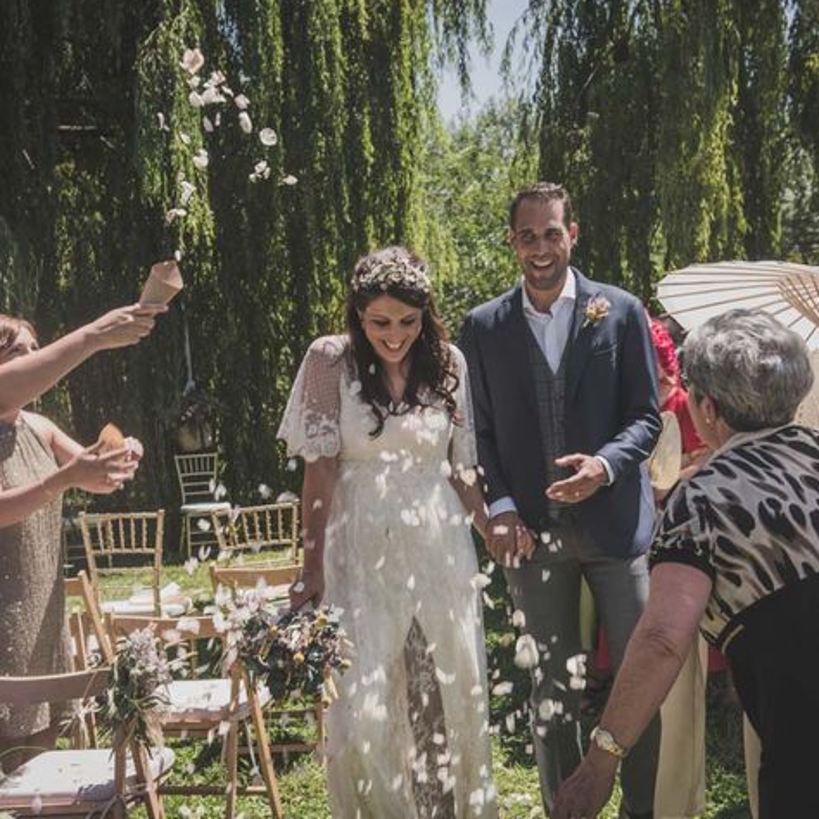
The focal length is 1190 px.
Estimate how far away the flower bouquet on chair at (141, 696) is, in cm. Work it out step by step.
Edge pixels: (151, 630), (133, 744)
Actual size ≈ 29.8 cm
Size in the image = √((151 − 133)² + (744 − 630)²) = 115 px
Distance from the camera = focal length × actual size / size in the image = 1190 × 29.8 / 115 = 308.4 cm
